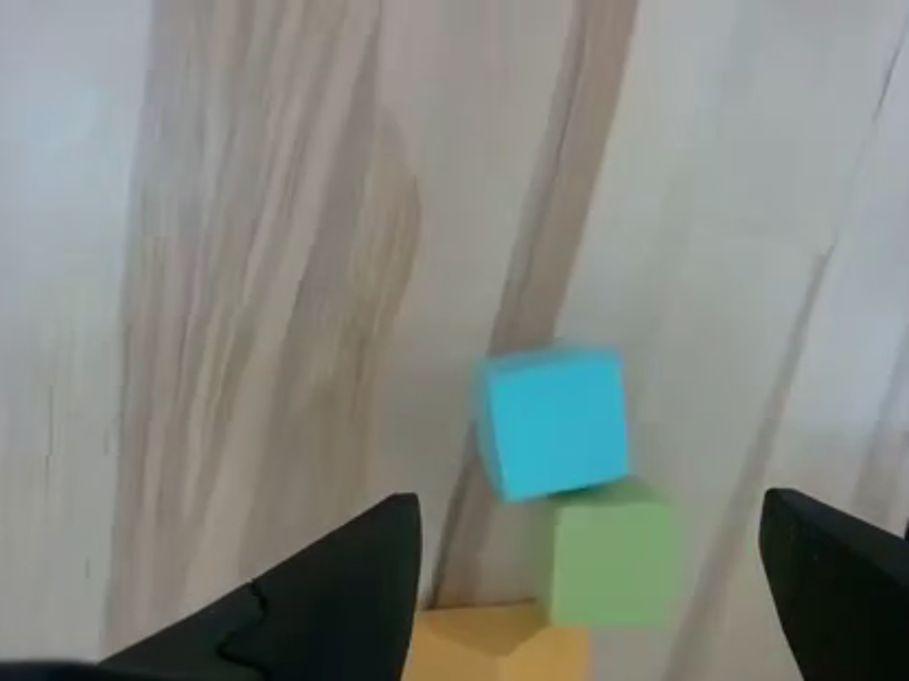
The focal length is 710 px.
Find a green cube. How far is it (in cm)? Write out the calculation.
Location: (612, 557)
Edges: (613, 485), (613, 625)
Apparent size = 625 − 485 = 140 px
True size ≈ 3.3 cm
Depth = focal length × true size ÷ apparent size = 710 × 3.3 ÷ 140 = 16.7 cm
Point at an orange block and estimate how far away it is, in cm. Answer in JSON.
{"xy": [491, 679], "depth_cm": 16.7}
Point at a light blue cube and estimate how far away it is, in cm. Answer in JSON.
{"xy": [553, 423], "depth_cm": 15.5}
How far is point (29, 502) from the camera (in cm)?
16.1
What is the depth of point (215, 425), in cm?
16.7
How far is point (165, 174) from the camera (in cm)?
15.5
